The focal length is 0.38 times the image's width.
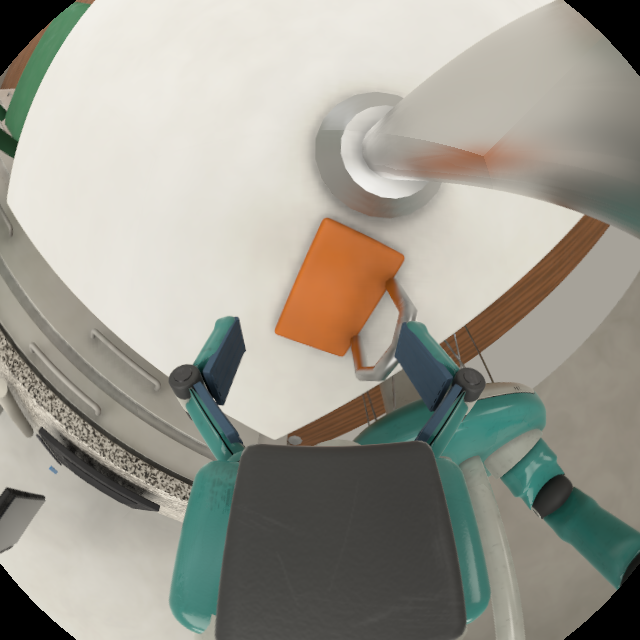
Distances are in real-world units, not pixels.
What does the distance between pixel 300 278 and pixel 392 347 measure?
0.09 metres

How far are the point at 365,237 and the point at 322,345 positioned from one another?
0.10 meters

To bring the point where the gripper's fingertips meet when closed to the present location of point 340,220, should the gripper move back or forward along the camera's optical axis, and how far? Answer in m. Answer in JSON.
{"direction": "forward", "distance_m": 0.029}

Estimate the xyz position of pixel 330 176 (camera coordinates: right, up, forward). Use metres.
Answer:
(0.006, 0.088, 0.131)

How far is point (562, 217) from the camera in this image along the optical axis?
14.3 centimetres

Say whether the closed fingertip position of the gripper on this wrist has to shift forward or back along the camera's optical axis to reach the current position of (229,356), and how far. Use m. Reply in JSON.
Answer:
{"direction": "back", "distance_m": 0.022}

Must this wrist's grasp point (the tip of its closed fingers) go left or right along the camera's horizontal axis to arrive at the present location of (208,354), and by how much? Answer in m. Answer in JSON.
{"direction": "left", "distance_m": 0.053}

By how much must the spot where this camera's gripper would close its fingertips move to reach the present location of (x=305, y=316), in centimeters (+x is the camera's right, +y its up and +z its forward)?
(-1.5, 1.1, 6.4)

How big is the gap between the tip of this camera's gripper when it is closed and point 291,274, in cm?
7.3

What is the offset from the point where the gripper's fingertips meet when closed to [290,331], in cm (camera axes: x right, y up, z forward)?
(-2.9, -0.2, 7.2)

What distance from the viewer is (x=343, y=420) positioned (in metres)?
1.69

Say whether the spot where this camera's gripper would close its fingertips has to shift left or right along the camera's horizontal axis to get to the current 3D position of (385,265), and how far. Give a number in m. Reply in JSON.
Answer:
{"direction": "right", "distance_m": 0.046}

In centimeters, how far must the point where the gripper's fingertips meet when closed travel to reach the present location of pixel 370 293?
7.0

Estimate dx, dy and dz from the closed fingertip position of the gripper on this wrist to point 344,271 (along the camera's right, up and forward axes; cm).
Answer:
(1.5, 4.5, 4.3)

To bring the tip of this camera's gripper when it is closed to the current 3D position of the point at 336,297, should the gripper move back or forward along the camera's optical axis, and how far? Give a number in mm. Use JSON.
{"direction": "forward", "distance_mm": 54}

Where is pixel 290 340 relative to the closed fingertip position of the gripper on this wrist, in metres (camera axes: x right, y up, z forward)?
(-0.031, -0.011, 0.087)

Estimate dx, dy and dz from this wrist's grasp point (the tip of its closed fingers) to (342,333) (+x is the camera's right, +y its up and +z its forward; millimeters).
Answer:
(16, -4, 73)

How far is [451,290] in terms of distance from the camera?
7.66 inches

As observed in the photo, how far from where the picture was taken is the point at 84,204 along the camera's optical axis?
0.14m

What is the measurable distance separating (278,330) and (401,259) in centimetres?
11.8
